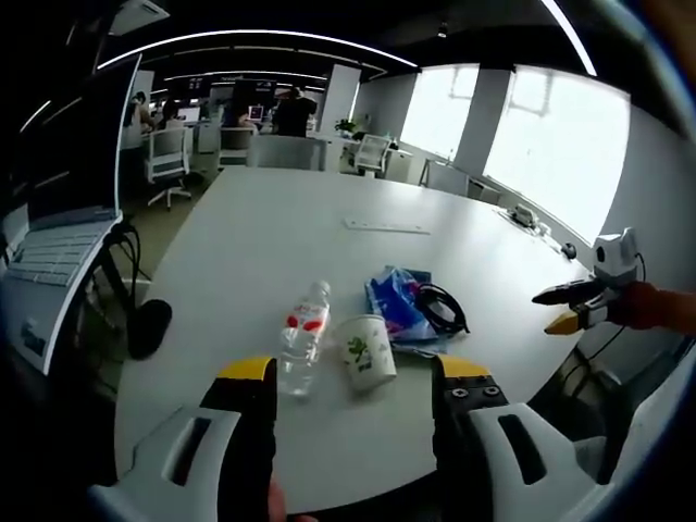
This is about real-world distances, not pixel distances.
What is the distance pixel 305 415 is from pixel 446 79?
4.522 metres

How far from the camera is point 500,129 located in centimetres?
220.8

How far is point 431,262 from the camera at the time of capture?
561 millimetres

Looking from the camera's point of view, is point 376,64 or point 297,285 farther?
point 376,64

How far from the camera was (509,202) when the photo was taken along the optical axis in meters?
2.236

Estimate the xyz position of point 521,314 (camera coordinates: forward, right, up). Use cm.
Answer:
(45.4, 41.7, -13.9)

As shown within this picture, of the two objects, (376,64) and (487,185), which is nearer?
(487,185)

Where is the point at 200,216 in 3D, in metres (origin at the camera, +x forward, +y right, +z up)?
(0.505, -0.410, 0.113)

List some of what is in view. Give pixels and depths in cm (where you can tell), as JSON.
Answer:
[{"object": "blue plastic packet", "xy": [394, 303], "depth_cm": 35.4}, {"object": "white table", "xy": [272, 228], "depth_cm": 52.9}, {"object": "clear water bottle", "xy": [302, 335]}, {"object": "flat white strip", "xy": [387, 226], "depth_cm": 68.0}, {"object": "paper cup", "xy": [368, 351], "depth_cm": 24.6}]

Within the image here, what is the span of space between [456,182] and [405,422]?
1808mm

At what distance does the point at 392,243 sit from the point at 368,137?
2987 millimetres

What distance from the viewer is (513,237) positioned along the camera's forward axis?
989mm

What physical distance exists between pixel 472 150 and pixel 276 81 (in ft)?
9.782

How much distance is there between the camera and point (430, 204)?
1.011 m

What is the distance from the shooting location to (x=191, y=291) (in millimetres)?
310

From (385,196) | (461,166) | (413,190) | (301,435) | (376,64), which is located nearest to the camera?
(301,435)

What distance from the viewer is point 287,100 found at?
2121mm

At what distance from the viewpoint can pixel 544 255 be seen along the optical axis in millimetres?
942
